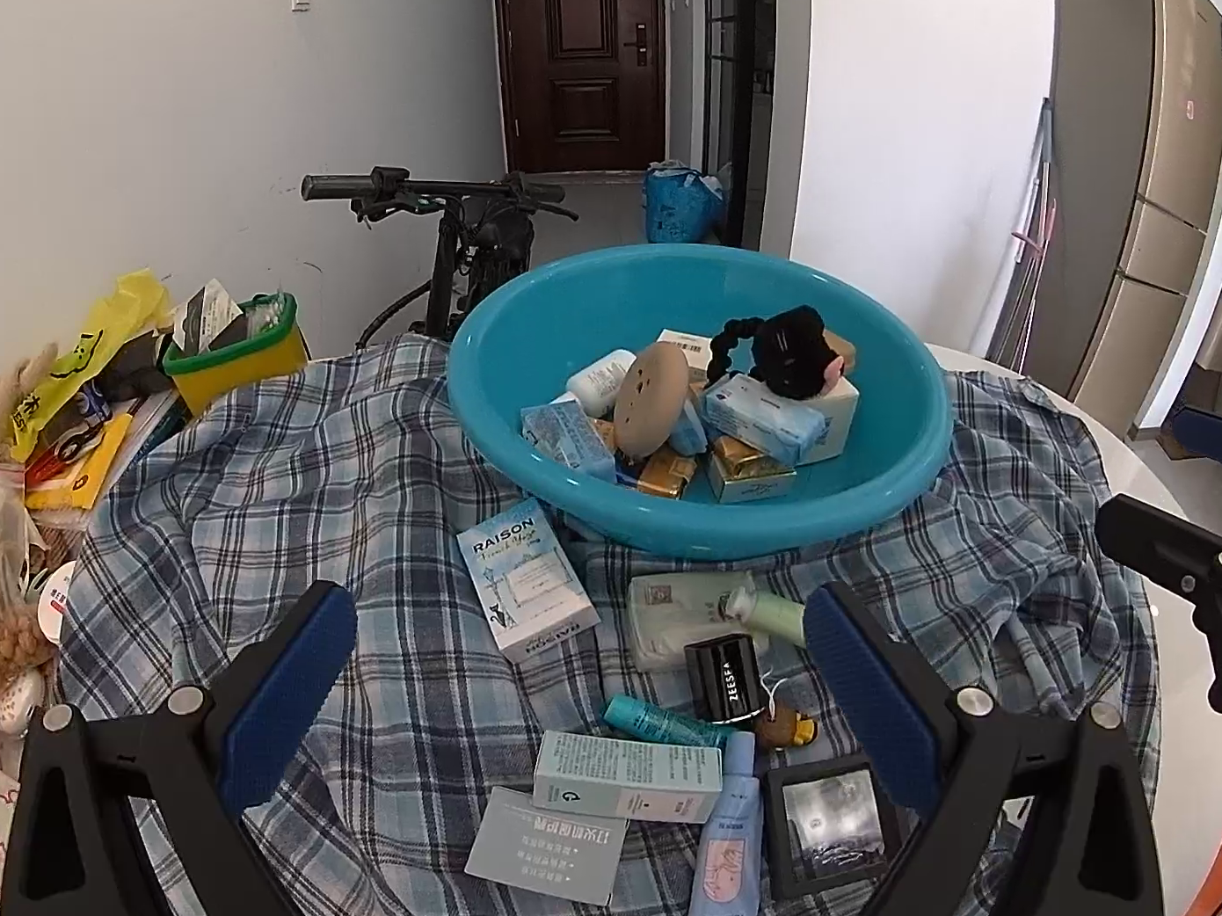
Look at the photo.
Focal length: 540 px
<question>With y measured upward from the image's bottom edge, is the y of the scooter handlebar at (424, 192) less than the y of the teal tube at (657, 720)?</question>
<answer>no</answer>
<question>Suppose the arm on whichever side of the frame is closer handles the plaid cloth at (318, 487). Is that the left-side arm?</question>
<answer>yes</answer>
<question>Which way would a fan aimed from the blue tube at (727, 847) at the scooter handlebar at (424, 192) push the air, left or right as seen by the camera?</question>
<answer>left</answer>
